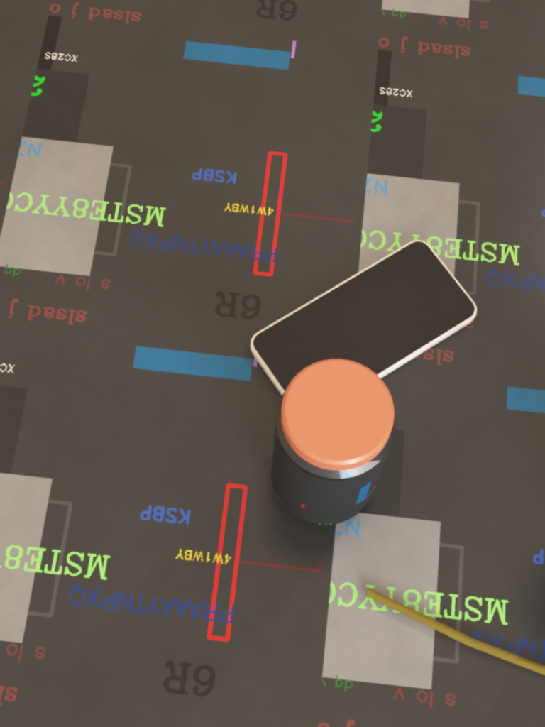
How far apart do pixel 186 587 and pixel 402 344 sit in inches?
9.22

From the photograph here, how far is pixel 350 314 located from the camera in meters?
0.881

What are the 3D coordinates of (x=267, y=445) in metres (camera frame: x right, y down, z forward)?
(-0.004, 0.058, 0.849)

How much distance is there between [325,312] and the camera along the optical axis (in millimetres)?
881

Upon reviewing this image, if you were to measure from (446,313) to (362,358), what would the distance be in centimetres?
7.3

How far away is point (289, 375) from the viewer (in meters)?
0.861

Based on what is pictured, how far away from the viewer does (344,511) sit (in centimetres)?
79.7

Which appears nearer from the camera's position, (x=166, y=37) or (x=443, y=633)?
(x=443, y=633)

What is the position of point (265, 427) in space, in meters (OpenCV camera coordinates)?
(-0.005, 0.046, 0.854)

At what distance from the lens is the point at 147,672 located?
2.586ft

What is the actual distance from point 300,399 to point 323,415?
17 mm

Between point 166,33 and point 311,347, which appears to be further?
point 166,33

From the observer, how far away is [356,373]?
724 mm

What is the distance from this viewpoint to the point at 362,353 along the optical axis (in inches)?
34.21

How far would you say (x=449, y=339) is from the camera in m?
0.884

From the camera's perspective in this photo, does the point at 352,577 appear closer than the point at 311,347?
Yes

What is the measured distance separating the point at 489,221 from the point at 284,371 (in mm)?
205
